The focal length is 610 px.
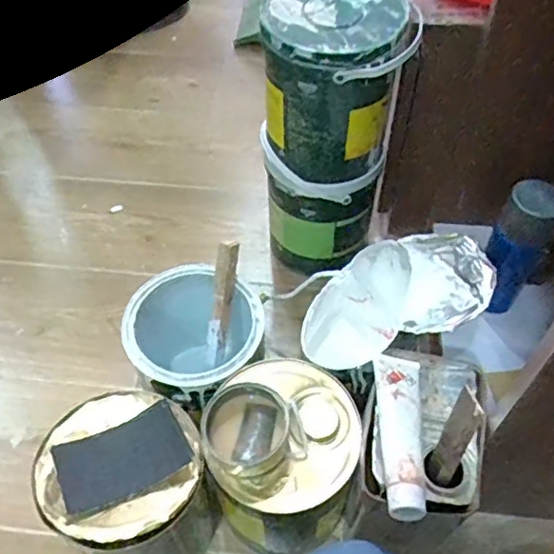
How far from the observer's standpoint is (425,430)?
598 mm

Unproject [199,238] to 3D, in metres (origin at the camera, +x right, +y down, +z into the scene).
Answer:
(-0.133, -0.065, 1.036)

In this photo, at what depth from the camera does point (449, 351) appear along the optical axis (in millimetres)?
827

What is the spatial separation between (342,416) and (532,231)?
32.2 centimetres

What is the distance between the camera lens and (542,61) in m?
0.653

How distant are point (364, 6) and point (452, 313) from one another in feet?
1.202

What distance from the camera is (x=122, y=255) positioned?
3.355 feet

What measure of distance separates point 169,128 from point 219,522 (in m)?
0.749

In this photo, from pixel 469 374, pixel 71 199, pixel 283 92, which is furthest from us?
pixel 71 199

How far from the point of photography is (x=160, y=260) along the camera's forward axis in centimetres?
101.0

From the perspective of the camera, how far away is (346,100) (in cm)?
69.1

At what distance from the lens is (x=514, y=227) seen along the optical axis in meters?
0.750

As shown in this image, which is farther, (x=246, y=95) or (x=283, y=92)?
(x=246, y=95)

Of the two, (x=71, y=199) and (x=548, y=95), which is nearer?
(x=548, y=95)

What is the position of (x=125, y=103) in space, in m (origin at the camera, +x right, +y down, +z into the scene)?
(-0.315, -0.363, 1.257)

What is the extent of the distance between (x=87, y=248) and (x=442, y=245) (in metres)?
0.601

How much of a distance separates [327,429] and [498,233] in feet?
1.167

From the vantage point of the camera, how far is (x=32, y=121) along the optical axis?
123.9cm

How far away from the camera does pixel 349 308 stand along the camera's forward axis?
0.765 m

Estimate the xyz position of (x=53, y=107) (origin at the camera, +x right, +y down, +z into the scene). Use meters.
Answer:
(-0.468, -0.354, 1.264)

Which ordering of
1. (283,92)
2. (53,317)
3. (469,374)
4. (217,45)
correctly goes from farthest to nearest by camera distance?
(217,45) → (53,317) → (283,92) → (469,374)

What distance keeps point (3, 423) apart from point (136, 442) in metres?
0.352

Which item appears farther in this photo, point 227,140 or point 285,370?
point 227,140
